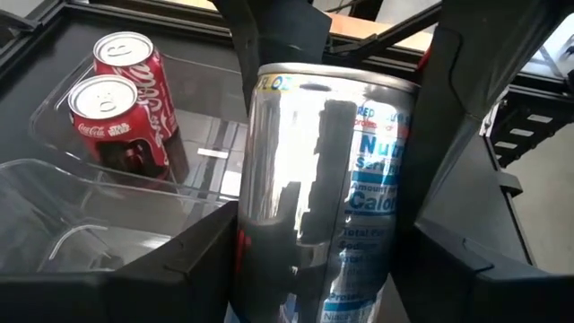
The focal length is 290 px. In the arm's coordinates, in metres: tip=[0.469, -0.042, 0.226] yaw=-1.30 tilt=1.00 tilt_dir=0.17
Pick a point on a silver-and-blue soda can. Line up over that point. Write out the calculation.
Silver-and-blue soda can: pixel (324, 179)
Where the gripper would land: (316, 214)
Gap right in the image ≈ -0.009 m (measured in the arm's xy plane; from this camera angle, the point appears right of the landing spot)
Gap up in the image ≈ -0.012 m (measured in the arm's xy plane; from this camera angle, the point appears above the landing spot)
Image right, in the arm's axes = (cos(yaw), sin(yaw)) = (cos(-1.30), sin(-1.30)) = (0.267, -0.964)
Image up, in the arm's axes = (-sin(yaw), cos(yaw)) = (0.964, 0.267)
Move = gap right × image right + gap up × image up = -0.009 × (0.267, -0.964) + (-0.012) × (0.964, 0.267) = (-0.014, 0.005) m
New position = tip + move = (0.469, -0.042) + (-0.014, 0.005) = (0.455, -0.037) m
Distance to move = √((-0.014)² + 0.005²) = 0.015 m
Lined up already (within 0.02 m)? 0.015 < 0.02, so yes
